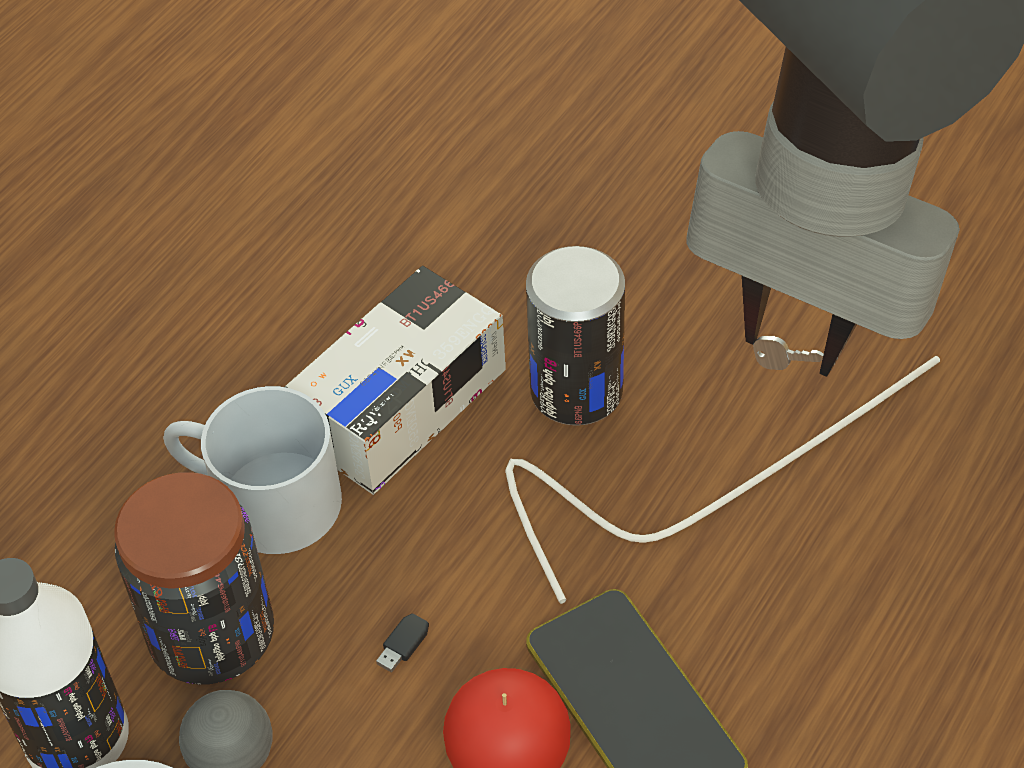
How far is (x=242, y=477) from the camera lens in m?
1.312

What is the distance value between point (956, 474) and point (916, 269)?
17.70 inches

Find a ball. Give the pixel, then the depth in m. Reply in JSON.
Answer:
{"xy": [225, 732], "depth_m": 1.134}

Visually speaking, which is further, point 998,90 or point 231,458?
point 998,90

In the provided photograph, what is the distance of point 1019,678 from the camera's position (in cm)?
120.0

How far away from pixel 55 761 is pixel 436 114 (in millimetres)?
626

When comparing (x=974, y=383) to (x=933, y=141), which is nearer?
(x=974, y=383)

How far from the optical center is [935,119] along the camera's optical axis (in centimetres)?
82.8

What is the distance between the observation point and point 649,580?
125.4 cm

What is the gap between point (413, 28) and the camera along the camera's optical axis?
1.599 metres

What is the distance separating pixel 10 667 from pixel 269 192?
0.524 metres

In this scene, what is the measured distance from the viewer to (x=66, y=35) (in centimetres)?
160.8

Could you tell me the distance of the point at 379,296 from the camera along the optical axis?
4.643ft

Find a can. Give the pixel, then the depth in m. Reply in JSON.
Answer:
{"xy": [576, 334], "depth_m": 1.251}

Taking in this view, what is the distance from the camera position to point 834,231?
2.871ft

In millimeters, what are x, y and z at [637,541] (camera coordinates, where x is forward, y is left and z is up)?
(1270, -84, -106)

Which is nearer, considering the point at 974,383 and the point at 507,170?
the point at 974,383

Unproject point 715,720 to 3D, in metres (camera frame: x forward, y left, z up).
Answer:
(1.179, -0.127, -0.209)

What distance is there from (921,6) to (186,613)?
0.597 m
